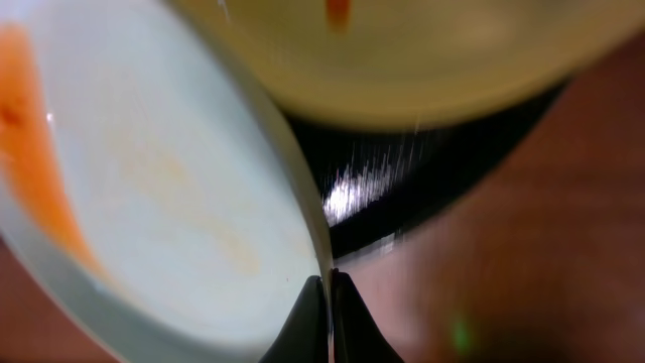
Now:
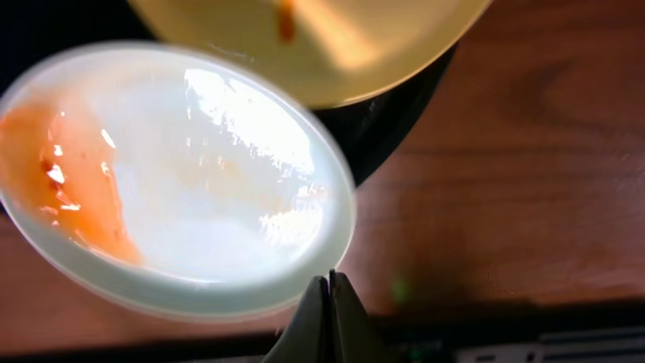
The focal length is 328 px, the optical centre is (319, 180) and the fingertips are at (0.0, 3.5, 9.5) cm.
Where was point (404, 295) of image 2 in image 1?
[470, 348]
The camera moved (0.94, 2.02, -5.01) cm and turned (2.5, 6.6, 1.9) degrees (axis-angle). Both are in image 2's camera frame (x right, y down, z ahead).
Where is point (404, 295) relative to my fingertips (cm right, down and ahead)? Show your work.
Match in image 1: (470, 348)
Lens distortion: small
Without the rotation = (470, 348) rotated by (-2.5, -6.6, -1.9) degrees = (435, 354)
Parallax in y = 354 - 295 = 59 px
Pixels from centre = 354 - 180 = 174 px
Depth = (focal length × move down - pixels from centre × move ahead) / parallax = (328 × 2.02 - 174 × (-5.01)) / 59 = (662.56 - (-871.74)) / 59 = 1534.3 / 59 = 26.0 cm
Right of the camera ≈ 6.8 cm
Down from the camera ≈ 9.3 cm
Offset = (right, down, depth) - fingertips = (6.8, 9.3, 26.0) - (0.0, 3.5, 9.5) = (6.8, 5.8, 16.5) cm
Between the fingers? no
